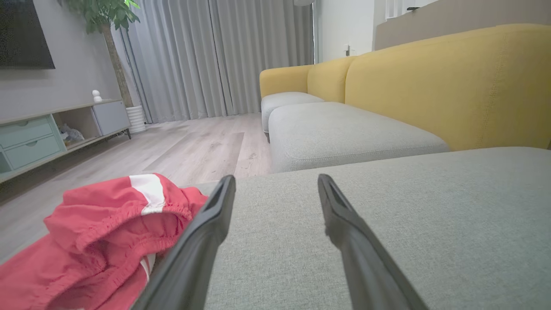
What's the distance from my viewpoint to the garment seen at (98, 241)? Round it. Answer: 23 cm
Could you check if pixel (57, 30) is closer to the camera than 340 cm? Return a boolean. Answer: true
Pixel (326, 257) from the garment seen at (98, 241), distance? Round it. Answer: 25 cm
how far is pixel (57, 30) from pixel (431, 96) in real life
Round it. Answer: 331 cm
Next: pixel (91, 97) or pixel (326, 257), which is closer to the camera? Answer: pixel (326, 257)
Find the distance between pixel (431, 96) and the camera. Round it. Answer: 79 cm
